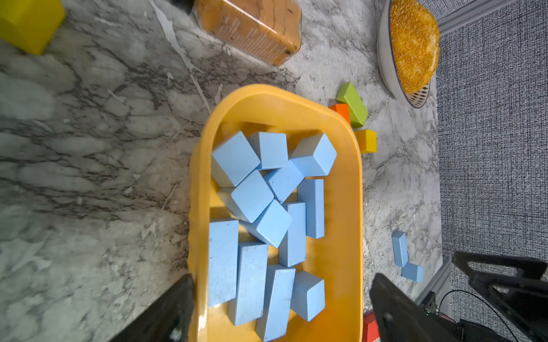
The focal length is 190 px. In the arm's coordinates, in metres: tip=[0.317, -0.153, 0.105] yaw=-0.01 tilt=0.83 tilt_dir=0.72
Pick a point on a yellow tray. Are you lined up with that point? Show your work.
Yellow tray: at (263, 108)
Going straight down, the gripper lands at: (229, 250)
Gap right in the picture: about 0.019 m
Gap up in the picture: about 0.099 m
Picture right, in the arm's axes = (cos(yaw), sin(yaw)) = (cos(-0.01), sin(-0.01)) = (1.000, -0.010)
Picture up, in the arm's axes = (-sin(yaw), cos(yaw)) = (0.010, 1.000)
Move = gap right * picture right + gap up * picture up = 0.019 * (1.000, -0.010) + 0.099 * (0.010, 1.000) = (0.020, 0.099) m
Goal = tip + move = (0.317, -0.153) + (0.020, 0.099) = (0.337, -0.054) m
Distance to move = sqrt(0.020^2 + 0.099^2) = 0.101 m
Lined up (within 0.02 m)? 0.101 >= 0.02, so no
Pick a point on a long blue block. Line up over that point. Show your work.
Long blue block: at (292, 247)
Going straight down, the gripper lands at: (229, 250)
Gap right in the picture: about 0.070 m
Gap up in the picture: about -0.013 m
Picture right, in the arm's axes = (cos(yaw), sin(yaw)) = (cos(-0.01), sin(-0.01)) = (1.000, -0.010)
Picture up, in the arm's axes = (-sin(yaw), cos(yaw)) = (0.010, 1.000)
Move = gap right * picture right + gap up * picture up = 0.070 * (1.000, -0.010) + (-0.013) * (0.010, 1.000) = (0.070, -0.014) m
Goal = tip + move = (0.317, -0.153) + (0.070, -0.014) = (0.387, -0.167) m
Distance to move = sqrt(0.070^2 + (-0.014)^2) = 0.071 m
Lined up already (within 0.02 m)? 0.071 >= 0.02, so no
